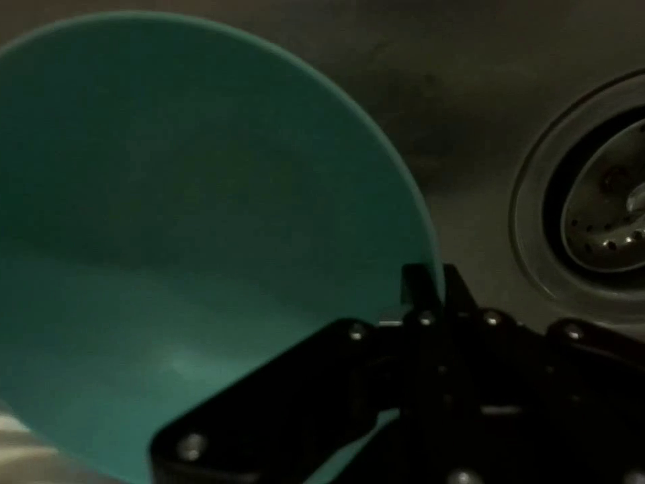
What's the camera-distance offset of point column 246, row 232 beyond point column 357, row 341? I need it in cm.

I'd say 9.9 cm.

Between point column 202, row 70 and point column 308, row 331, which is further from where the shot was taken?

Point column 308, row 331, it's more distant.

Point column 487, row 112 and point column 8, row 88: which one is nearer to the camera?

Looks like point column 8, row 88.

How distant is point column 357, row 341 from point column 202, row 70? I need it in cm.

It's about 10.4 cm.

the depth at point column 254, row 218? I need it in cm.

Around 21.1 cm.

